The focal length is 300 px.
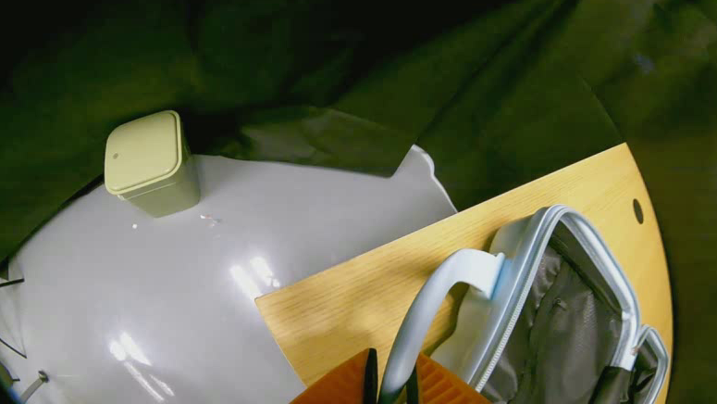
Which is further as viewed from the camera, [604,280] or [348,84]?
[348,84]

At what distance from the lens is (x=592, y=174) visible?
1.081 feet

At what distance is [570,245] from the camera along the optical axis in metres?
0.19

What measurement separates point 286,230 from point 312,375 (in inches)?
29.15

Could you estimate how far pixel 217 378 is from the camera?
2.104 ft

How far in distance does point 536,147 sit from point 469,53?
1.106 feet

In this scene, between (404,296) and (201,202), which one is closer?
(404,296)

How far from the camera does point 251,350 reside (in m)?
0.71

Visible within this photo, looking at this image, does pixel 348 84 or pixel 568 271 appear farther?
pixel 348 84

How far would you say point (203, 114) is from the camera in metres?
0.61

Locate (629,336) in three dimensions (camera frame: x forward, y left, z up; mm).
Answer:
(173, -272, -146)

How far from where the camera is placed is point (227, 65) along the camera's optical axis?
0.44m

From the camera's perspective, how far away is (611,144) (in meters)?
0.50

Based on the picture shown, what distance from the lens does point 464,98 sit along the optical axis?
77.2 cm

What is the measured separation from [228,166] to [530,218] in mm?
878

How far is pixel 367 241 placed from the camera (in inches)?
36.82

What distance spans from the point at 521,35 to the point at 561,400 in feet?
2.52

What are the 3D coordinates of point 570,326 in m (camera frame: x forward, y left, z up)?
(0.178, -0.174, -0.113)

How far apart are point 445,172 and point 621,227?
0.75 m

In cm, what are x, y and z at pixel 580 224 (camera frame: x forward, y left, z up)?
(17.5, -16.5, -1.4)

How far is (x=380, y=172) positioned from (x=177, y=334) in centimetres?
87.6
